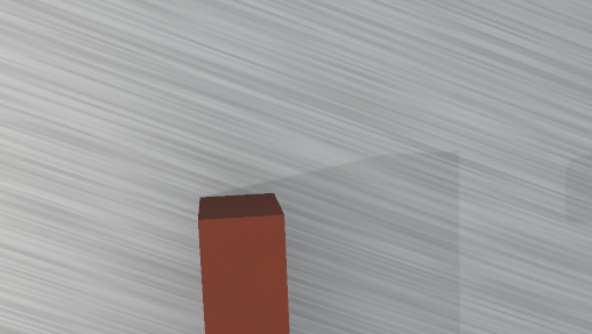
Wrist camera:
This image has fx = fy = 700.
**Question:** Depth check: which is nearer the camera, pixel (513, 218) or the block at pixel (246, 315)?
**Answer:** The block at pixel (246, 315).

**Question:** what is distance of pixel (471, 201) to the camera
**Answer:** 23.9 cm.

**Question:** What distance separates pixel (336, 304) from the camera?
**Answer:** 23.9 cm.

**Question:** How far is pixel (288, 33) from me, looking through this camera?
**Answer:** 22.4 cm.

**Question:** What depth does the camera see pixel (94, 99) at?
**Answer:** 21.9 cm.

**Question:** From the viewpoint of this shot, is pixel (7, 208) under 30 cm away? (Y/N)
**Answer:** Y.

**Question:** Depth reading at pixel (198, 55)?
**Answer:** 22.1 cm.

